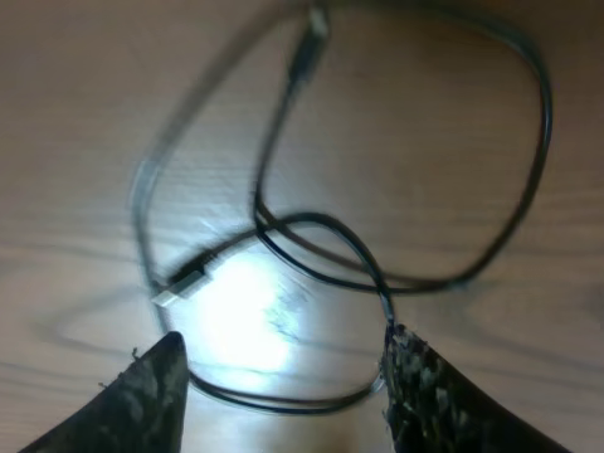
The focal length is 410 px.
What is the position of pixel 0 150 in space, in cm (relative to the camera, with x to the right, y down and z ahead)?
(-15.8, -4.0, 20.1)

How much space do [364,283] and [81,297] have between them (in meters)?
0.162

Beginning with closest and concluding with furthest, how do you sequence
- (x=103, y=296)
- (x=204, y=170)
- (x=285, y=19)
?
(x=285, y=19)
(x=204, y=170)
(x=103, y=296)

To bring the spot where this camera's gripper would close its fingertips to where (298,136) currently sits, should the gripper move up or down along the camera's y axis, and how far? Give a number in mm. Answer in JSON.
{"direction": "up", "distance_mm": 78}

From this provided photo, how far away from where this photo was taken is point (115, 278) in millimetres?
225

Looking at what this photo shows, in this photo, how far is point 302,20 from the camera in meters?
0.180

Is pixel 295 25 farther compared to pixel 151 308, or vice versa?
pixel 151 308

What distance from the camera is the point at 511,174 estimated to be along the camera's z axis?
20.1cm

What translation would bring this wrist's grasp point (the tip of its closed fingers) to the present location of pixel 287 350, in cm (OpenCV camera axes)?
(-0.2, 3.8, 14.3)

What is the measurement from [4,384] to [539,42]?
35.6cm

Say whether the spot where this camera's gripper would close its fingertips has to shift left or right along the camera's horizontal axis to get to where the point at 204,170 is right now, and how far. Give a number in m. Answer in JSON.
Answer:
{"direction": "left", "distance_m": 0.043}

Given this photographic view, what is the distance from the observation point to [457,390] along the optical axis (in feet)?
0.222

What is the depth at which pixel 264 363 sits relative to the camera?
241 mm

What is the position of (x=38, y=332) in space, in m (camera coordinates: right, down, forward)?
(-0.162, 0.065, 0.238)

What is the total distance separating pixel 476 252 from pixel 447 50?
9.9 centimetres

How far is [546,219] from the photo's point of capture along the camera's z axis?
0.208 meters

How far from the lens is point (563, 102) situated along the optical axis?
190 mm

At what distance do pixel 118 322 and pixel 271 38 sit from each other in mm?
178

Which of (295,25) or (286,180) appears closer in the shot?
(295,25)

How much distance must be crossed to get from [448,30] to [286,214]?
0.111 m

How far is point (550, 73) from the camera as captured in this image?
18.6cm

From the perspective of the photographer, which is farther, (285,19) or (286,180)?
(286,180)

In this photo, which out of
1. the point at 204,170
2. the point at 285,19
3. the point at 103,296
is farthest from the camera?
the point at 103,296

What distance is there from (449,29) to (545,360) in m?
0.183

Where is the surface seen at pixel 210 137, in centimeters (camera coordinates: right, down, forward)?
(-4.5, -4.4, 19.8)

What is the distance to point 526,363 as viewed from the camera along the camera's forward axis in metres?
0.236

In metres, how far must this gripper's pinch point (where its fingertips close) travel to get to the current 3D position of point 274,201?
0.123
